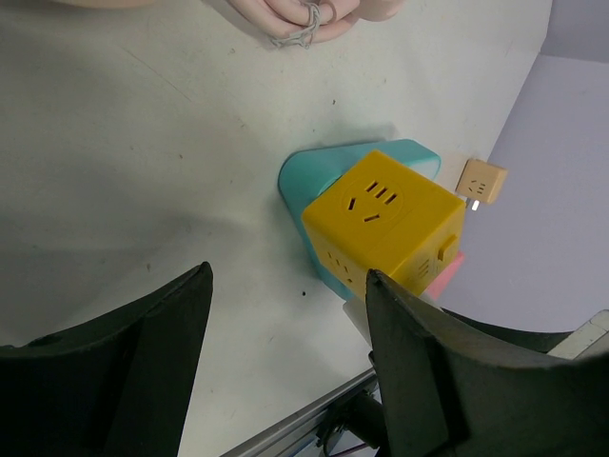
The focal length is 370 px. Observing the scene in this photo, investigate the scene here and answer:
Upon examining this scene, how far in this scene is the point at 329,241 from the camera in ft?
0.603

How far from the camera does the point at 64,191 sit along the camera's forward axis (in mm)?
123

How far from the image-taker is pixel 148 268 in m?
0.165

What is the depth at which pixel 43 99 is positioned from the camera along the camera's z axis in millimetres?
108

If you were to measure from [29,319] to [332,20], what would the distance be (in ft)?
0.561

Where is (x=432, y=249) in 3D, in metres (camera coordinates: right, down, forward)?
(0.063, 0.009, 0.182)

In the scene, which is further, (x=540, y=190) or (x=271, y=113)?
(x=540, y=190)

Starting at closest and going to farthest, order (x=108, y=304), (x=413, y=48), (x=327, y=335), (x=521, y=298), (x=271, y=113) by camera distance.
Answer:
1. (x=108, y=304)
2. (x=271, y=113)
3. (x=413, y=48)
4. (x=327, y=335)
5. (x=521, y=298)

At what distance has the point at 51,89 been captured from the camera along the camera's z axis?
108 mm

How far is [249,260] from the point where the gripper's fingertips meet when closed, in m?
0.079

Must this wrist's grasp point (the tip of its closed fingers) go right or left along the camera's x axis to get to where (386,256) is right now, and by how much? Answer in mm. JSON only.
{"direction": "right", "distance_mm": 44}

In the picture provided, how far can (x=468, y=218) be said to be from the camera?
32.08 inches

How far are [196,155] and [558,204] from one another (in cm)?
80.0

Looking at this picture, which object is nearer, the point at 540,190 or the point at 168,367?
the point at 168,367

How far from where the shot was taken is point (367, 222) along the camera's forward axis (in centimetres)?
18.0

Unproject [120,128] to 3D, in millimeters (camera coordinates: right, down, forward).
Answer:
(-64, -36, 130)

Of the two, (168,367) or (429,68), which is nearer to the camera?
(168,367)

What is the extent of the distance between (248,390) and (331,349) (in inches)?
5.81

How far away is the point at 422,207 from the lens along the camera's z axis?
0.581 ft

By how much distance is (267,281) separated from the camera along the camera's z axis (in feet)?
0.825

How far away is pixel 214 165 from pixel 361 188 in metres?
0.073

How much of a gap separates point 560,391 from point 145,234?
0.150 m

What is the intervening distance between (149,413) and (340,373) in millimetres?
438

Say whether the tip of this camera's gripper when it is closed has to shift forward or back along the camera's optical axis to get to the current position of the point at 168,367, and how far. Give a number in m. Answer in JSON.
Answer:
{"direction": "back", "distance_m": 0.046}

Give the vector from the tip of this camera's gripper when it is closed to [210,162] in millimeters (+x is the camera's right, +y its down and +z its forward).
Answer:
(-36, -49, 20)

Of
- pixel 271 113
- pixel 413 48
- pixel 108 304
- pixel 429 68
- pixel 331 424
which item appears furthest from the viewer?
pixel 331 424

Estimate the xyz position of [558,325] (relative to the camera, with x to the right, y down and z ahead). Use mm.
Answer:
(493, 182, 712)
